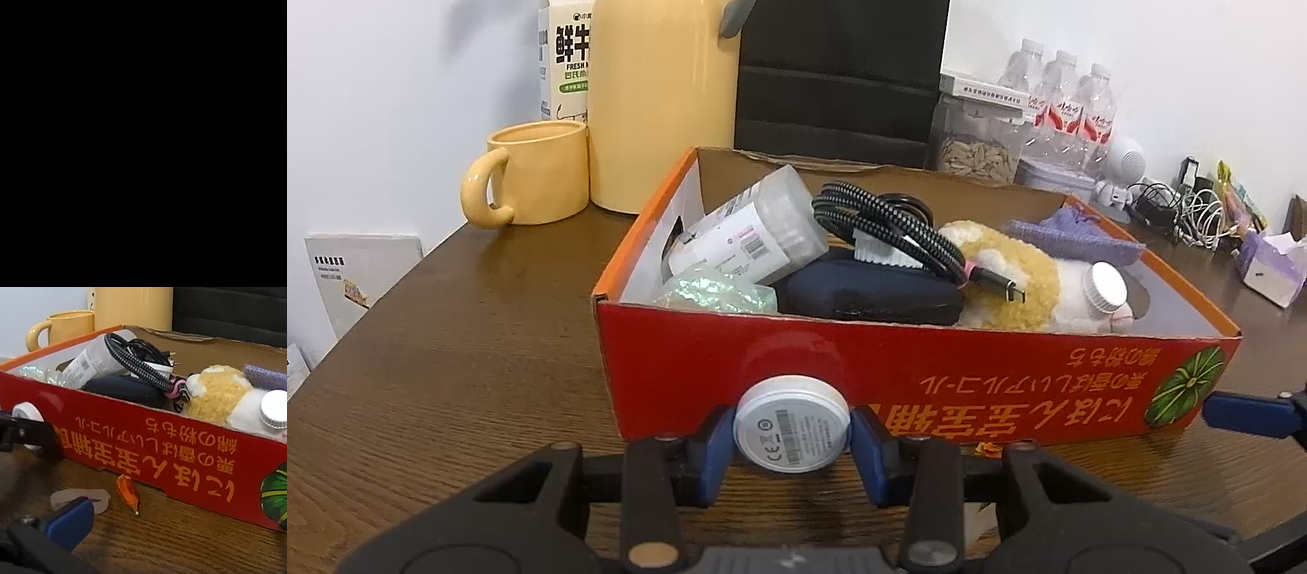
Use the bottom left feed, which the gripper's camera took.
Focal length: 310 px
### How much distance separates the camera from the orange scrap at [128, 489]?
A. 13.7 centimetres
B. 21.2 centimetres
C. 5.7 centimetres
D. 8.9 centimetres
B

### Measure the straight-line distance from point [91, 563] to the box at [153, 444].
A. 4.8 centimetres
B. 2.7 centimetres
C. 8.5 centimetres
C

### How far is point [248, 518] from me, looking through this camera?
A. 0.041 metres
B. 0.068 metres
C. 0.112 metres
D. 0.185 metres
D

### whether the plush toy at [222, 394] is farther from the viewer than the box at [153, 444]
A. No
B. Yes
B

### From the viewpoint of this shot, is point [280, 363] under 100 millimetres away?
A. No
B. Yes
A

